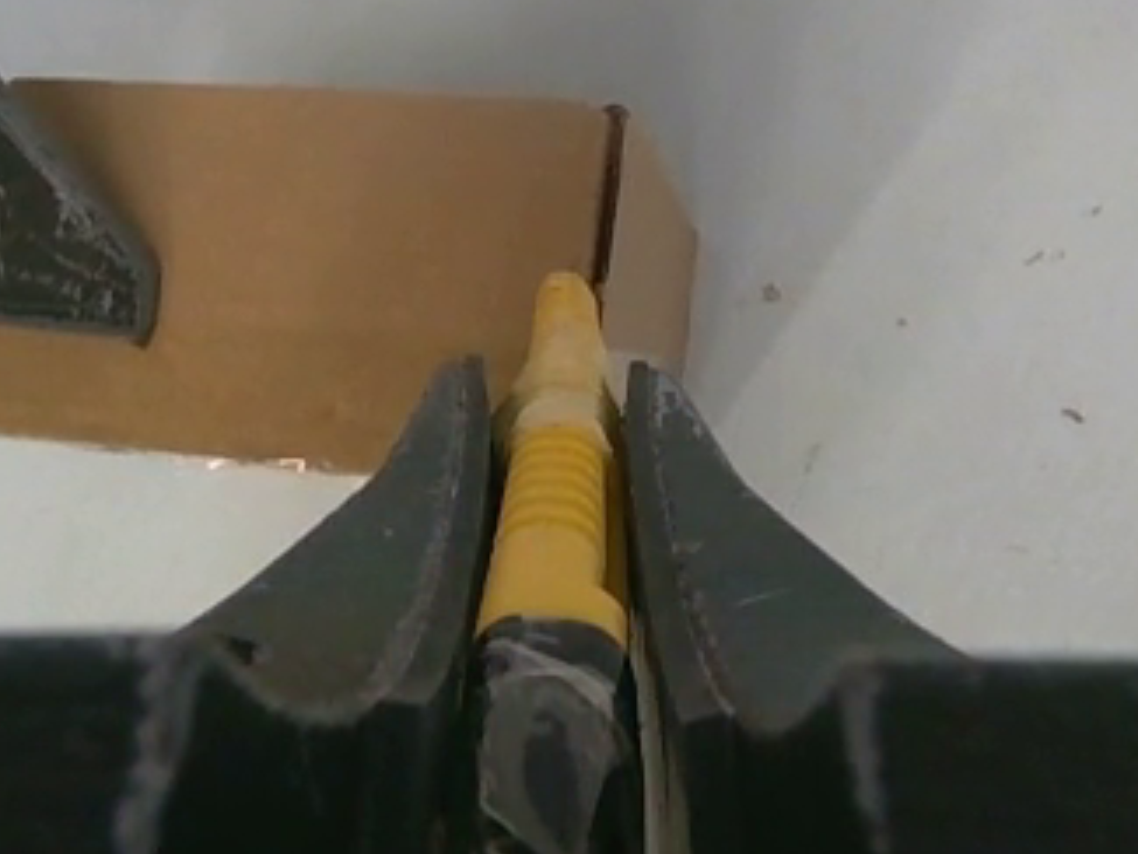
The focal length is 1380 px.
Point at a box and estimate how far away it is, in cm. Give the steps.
Location: (355, 239)
Edges: (307, 462), (328, 91)
Apparent size = √((328 - 307)² + (462 - 91)²) = 372 px
True size ≈ 5.9 cm
Depth = focal length · true size / apparent size = 1380 · 5.9 / 372 = 21.9 cm
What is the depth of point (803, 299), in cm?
30.0
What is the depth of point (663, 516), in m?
0.098
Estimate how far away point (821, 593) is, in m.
0.085
